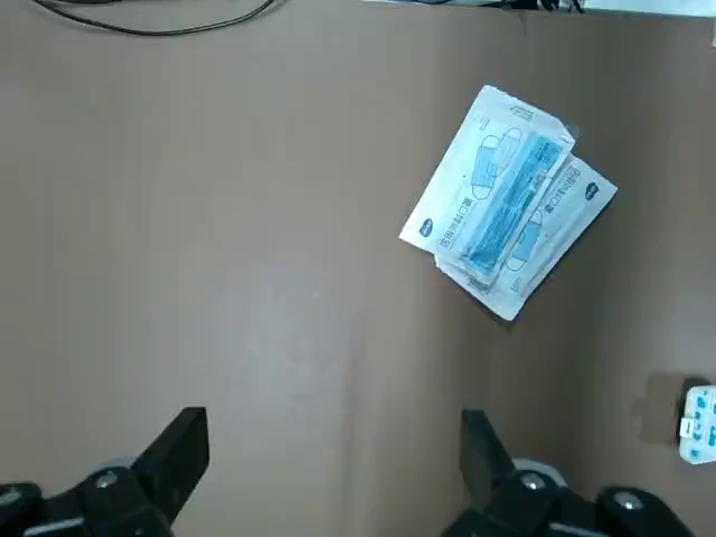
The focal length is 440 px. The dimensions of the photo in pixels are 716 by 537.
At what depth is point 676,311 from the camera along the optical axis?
630 mm

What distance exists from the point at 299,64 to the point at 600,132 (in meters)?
0.439

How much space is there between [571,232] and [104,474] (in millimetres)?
638

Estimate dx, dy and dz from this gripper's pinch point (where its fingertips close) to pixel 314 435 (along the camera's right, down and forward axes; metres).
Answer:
(-0.060, 0.192, 0.497)

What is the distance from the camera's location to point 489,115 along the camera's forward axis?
0.608 metres

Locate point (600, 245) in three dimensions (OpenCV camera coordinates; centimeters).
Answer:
(34.8, -4.2, 62.4)

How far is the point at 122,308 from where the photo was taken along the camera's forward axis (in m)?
0.645

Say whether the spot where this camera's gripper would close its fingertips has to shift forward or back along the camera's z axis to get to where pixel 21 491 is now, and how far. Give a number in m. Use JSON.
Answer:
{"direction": "back", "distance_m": 0.062}

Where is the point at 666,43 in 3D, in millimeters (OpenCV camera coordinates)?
(428, -324, 603)

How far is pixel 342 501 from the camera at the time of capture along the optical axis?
2.164ft

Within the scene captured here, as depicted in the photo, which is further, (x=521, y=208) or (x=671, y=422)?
(x=671, y=422)

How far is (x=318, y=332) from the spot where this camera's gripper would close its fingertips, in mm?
490

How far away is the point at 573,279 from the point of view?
0.629m

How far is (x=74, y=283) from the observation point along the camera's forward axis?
2.111 feet

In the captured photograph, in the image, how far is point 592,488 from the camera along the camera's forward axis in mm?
652

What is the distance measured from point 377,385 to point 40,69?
0.673m

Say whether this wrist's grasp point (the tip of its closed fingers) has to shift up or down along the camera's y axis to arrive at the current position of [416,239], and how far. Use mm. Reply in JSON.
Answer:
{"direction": "up", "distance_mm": 100}

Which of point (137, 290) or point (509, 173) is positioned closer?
point (509, 173)

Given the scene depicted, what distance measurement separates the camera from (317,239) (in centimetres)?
63.3

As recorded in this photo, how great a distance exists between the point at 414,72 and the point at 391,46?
0.162ft

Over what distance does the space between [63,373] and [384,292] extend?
0.502 meters

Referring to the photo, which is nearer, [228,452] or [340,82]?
[340,82]

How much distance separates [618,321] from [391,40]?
52.2 centimetres

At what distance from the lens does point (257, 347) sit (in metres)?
0.645

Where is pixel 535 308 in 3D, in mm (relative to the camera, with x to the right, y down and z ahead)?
(256, 49, 633)
